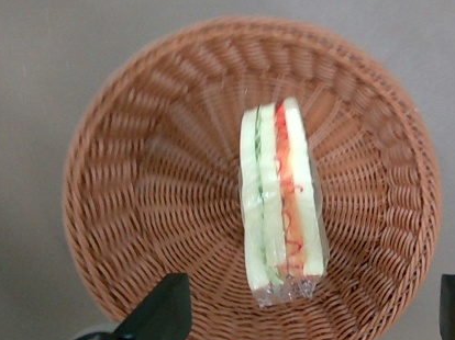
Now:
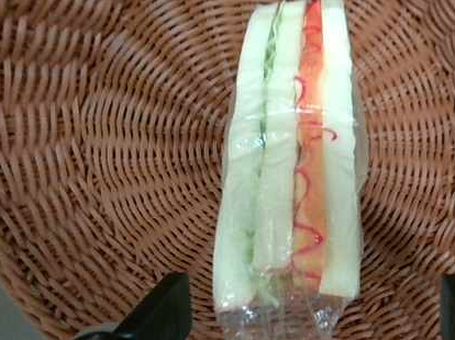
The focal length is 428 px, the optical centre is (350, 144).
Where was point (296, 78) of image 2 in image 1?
[275, 158]
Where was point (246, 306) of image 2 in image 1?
[266, 286]
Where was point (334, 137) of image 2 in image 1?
[301, 190]
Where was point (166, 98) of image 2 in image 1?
[192, 175]
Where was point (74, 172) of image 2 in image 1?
[134, 232]
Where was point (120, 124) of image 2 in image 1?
[162, 195]
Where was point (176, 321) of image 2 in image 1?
on the gripper
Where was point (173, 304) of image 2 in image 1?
on the gripper
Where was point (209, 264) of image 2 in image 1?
[231, 282]
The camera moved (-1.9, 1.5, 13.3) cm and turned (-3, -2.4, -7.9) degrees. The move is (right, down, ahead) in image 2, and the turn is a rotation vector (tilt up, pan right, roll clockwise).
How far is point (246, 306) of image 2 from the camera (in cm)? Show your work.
Match in image 1: (266, 286)
Lens distortion: small
With the camera's turn undone = (266, 286) rotated by (3, 2.4, 7.9) degrees = (269, 249)
Disparity in y = 249 - 306 = -57 px
Pixels from centre = 249 - 144 = 105 px
Depth = (focal length * move down - pixels from centre * move ahead) / disparity = (428 * 1.5 - 105 * 13.3) / (-57) = (642 - 1396.5) / (-57) = -754.5 / (-57) = 13.2 cm
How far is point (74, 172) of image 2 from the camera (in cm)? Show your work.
Match in image 1: (134, 232)
Lens distortion: small
With the camera's turn undone = (134, 232) rotated by (3, 2.4, 7.9) degrees = (149, 179)
Disparity in x = 149 - 74 = 75 px
Pixels from centre = 149 - 350 = -201 px
Depth = (focal length * move right - pixels from centre * move ahead) / disparity = (428 * (-1.9) - (-201) * 13.3) / 75 = (-813.2 - (-2673.3)) / 75 = 1860.1 / 75 = 24.8 cm
